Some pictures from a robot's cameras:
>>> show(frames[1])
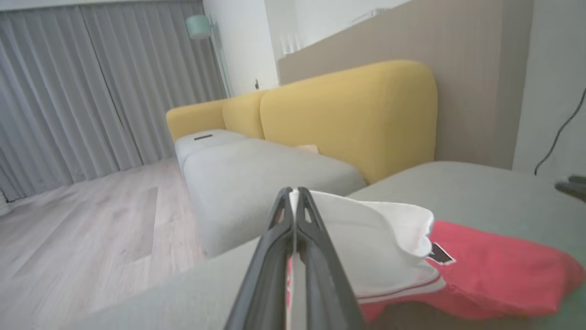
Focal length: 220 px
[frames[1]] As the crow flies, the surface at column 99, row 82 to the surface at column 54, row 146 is 0.98m.
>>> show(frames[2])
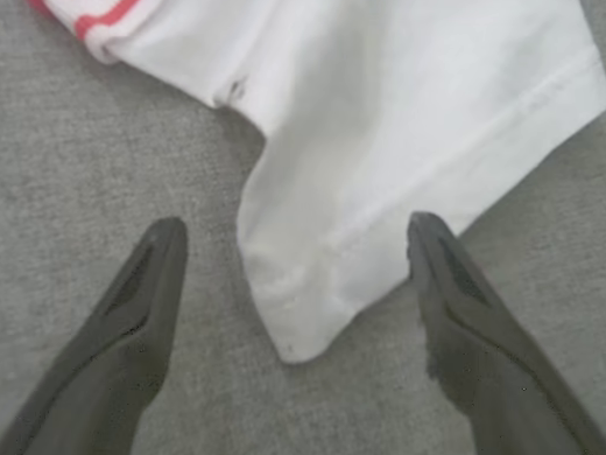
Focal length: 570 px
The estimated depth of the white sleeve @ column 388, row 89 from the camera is 0.13m.
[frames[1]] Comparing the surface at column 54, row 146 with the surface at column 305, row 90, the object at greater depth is the surface at column 54, row 146.
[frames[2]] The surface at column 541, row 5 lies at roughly 0.15m from the camera.
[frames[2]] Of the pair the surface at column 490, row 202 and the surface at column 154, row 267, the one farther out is the surface at column 490, row 202.
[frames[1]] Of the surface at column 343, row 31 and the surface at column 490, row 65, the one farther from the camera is the surface at column 343, row 31.
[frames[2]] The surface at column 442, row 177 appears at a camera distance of 0.13m.
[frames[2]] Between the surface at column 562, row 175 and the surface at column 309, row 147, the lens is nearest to the surface at column 309, row 147.
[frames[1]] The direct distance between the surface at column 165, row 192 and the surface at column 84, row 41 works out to 2.39m.
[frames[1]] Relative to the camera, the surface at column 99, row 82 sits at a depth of 2.73m.
